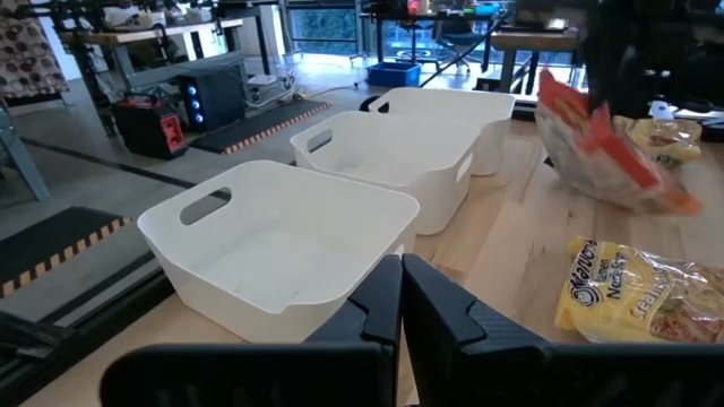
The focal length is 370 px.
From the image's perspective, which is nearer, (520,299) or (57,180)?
(520,299)

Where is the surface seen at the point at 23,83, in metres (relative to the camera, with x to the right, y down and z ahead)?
(-3.600, -1.312, 3.821)

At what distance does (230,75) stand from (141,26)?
71.8cm

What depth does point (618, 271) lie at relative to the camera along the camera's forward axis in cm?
27.3

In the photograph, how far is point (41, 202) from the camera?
2.22 m

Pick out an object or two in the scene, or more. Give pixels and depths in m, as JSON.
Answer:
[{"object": "bins", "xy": [300, 249], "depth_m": 0.364}]

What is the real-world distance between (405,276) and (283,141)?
2936 mm

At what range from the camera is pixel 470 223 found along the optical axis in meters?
0.40

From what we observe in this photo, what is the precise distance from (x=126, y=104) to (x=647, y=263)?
320.1 centimetres

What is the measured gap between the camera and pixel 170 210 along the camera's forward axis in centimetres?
31.3

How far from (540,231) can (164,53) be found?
362.1 cm

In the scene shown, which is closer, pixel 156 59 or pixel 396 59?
pixel 156 59

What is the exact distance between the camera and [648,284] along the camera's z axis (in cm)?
25.6

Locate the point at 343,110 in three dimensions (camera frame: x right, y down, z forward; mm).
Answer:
(-203, -903, 3398)

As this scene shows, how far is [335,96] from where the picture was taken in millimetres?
3787

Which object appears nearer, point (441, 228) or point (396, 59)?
point (441, 228)

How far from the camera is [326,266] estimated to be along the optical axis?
34.1cm

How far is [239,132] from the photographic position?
3.05 meters
